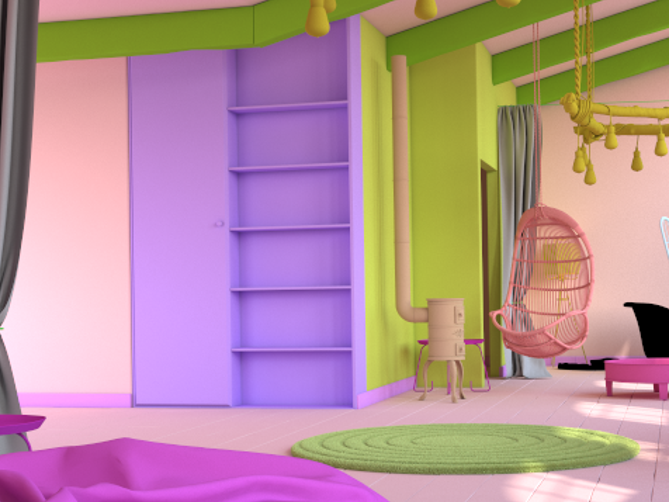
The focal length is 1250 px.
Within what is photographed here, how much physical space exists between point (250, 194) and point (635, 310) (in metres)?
5.08

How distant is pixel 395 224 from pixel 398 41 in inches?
65.1

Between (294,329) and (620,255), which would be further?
(620,255)

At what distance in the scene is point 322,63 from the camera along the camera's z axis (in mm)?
9813

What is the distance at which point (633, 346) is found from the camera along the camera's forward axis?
14189 mm

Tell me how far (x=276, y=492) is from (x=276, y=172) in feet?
23.1

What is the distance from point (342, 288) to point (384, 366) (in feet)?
3.20

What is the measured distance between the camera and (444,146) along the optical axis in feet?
37.8

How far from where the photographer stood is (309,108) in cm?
979

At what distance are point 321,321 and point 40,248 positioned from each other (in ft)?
7.86

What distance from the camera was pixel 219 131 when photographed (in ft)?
32.0

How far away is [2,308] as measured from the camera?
520 centimetres

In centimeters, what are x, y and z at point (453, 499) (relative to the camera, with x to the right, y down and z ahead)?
(50, 105, 522)

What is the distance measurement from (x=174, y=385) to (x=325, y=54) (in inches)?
113

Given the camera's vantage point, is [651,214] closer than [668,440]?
No

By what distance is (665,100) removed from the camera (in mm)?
14177

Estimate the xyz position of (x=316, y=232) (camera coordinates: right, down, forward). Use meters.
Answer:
(-0.14, -0.14, 9.79)

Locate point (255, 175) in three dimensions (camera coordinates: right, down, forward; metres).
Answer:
(-0.63, -0.60, 9.94)

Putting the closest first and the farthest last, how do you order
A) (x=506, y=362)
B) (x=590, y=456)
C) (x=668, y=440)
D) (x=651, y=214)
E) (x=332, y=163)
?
1. (x=590, y=456)
2. (x=668, y=440)
3. (x=332, y=163)
4. (x=506, y=362)
5. (x=651, y=214)

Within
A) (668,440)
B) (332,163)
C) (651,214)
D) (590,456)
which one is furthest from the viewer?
(651,214)

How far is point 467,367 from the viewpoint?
11.4 m

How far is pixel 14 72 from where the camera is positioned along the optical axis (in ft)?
17.0

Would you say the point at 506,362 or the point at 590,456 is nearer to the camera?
the point at 590,456
